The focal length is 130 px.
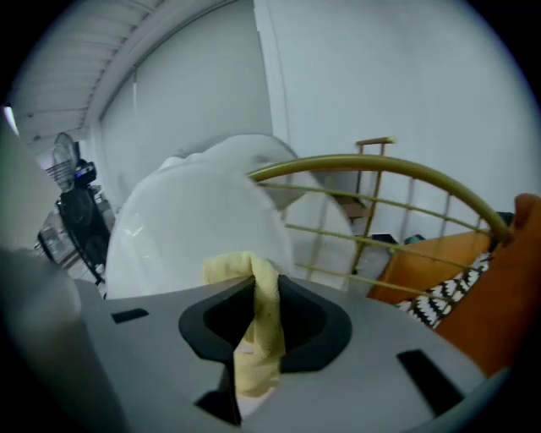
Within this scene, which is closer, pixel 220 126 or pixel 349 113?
pixel 349 113

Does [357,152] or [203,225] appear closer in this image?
[203,225]

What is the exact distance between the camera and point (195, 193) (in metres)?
0.138

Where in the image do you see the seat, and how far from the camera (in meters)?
[190,228], 0.134 meters

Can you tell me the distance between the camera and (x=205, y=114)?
906 millimetres

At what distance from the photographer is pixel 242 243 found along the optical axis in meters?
0.135

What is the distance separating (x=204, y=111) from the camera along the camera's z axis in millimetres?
890

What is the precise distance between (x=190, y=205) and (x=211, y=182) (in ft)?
0.121

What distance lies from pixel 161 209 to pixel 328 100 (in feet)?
3.107

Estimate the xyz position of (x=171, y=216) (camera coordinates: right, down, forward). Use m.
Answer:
(-0.122, 0.002, 0.134)

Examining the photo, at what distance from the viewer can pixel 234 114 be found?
0.868 meters

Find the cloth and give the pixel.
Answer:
[261, 355]

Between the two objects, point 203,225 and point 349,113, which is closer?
point 203,225

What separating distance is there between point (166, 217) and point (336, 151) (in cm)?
87.5

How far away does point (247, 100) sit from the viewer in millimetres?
804

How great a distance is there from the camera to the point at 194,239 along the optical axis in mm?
133

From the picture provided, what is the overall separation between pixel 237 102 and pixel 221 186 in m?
1.126

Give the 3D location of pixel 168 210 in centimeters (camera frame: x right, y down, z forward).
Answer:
(-12.7, -0.5, 13.4)

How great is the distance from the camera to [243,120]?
34.45 inches
